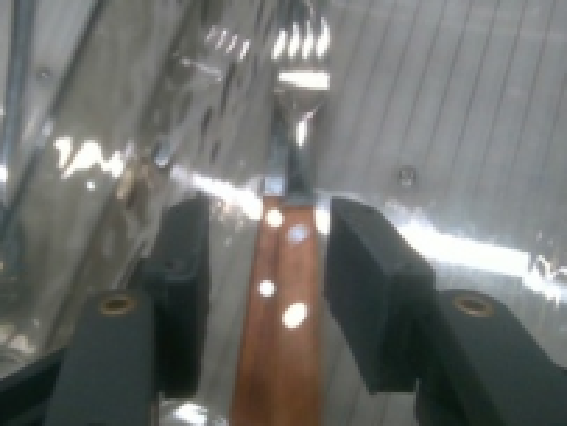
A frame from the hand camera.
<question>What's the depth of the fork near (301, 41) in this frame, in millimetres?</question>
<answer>The distance between the camera and the fork near (301, 41) comes out to 201 millimeters.</answer>
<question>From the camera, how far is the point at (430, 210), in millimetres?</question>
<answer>The depth of the point at (430, 210) is 181 millimeters.</answer>
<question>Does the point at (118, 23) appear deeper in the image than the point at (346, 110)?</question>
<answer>no</answer>
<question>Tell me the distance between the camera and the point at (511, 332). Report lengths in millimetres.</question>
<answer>The range from the camera to the point at (511, 332) is 67 millimeters.</answer>
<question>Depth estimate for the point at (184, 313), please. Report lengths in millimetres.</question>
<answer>The distance between the camera and the point at (184, 313) comes out to 74 millimeters.</answer>
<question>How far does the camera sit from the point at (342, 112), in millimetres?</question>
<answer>Along the camera's viewing axis, the point at (342, 112) is 194 millimeters out.</answer>
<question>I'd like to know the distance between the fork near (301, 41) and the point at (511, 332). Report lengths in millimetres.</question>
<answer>The real-world distance between the fork near (301, 41) and the point at (511, 332) is approximately 166 millimeters.</answer>
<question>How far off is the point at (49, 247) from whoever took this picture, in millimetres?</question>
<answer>Seen from the camera, the point at (49, 247) lies at a depth of 131 millimeters.</answer>
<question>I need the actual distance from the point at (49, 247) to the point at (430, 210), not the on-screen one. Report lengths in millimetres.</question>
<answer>From the point at (49, 247) to the point at (430, 210) it is 141 millimeters.</answer>
